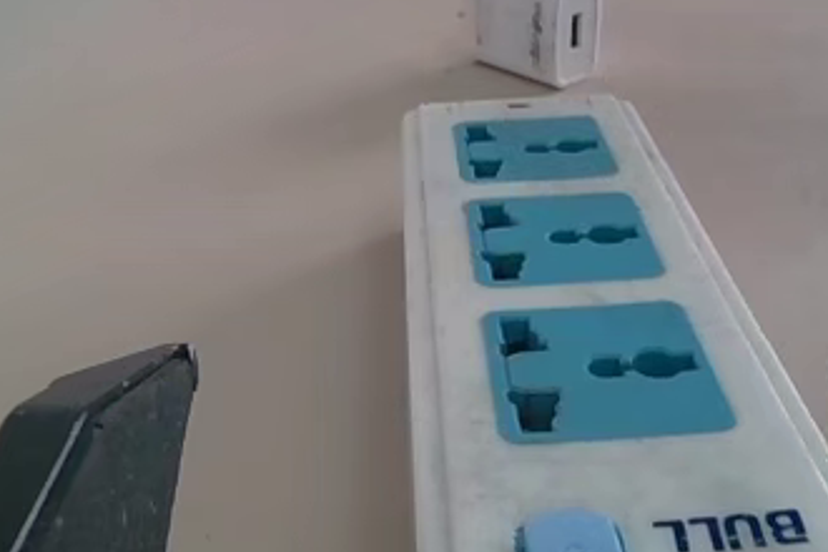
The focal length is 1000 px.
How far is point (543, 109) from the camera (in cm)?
24.1
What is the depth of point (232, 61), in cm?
37.9
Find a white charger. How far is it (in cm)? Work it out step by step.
Pixel: (538, 11)
Endpoints: (474, 15), (597, 22)
Size in pixels = sqrt((597 - 474)**2 + (22 - 15)**2) = 123 px
Actual size ~ 4.4 cm
Distance = focal length * actual size / size in pixels = 1000 * 4.4 / 123 = 35.8 cm
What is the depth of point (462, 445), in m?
0.14
